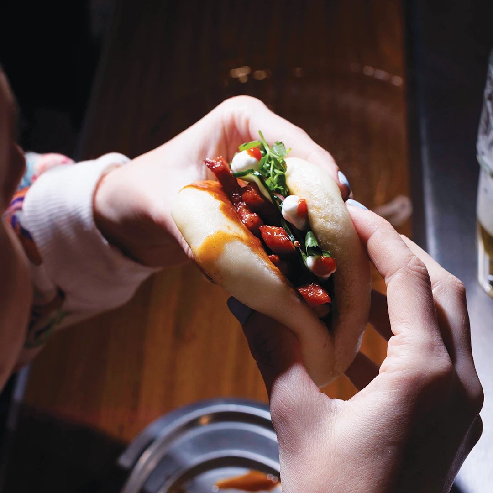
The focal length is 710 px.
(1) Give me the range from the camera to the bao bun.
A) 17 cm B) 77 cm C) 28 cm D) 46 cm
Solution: C
